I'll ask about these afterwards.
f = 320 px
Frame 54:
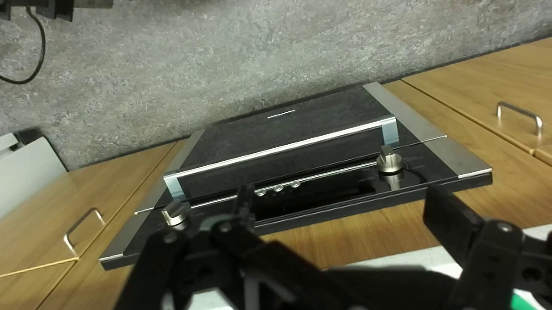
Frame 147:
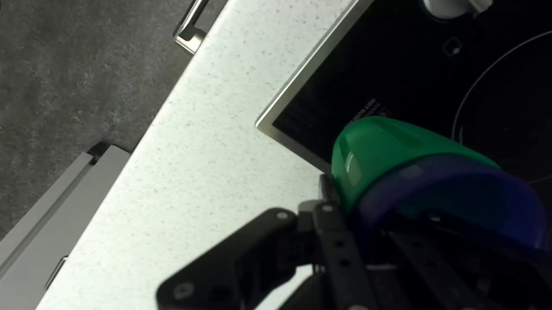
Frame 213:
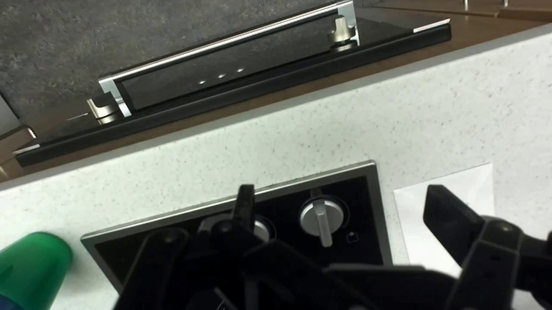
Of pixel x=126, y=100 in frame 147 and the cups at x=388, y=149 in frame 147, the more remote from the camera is pixel x=126, y=100 in frame 147.
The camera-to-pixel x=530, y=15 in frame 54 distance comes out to 965 mm.
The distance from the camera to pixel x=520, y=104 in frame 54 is 592 mm.
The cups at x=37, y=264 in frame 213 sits 292 mm from the camera.
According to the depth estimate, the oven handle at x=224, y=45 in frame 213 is 526 mm from the camera.
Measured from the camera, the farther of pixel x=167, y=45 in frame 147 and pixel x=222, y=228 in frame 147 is pixel x=167, y=45 in frame 147.
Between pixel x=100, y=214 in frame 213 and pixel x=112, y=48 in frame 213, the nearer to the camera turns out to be pixel x=100, y=214 in frame 213.
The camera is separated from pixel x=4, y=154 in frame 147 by 1332 mm.
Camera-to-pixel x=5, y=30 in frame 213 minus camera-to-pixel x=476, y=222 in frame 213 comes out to 959 mm.
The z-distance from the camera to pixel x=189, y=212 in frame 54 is 571 mm.
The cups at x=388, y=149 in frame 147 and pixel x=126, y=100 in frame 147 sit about 1266 mm from each other.
